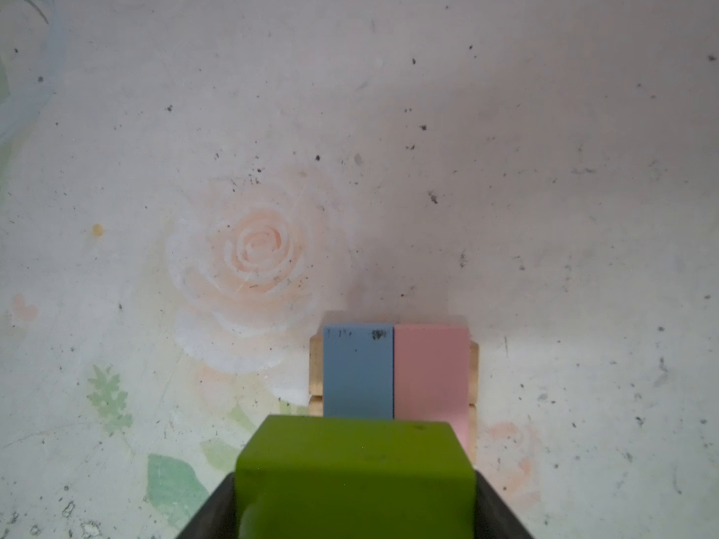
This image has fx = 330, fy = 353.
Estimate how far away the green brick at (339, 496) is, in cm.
8.3
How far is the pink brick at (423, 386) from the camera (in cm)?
13.1
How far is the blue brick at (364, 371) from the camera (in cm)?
13.2
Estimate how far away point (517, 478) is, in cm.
15.9
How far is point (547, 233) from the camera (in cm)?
15.3
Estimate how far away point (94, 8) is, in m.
0.168
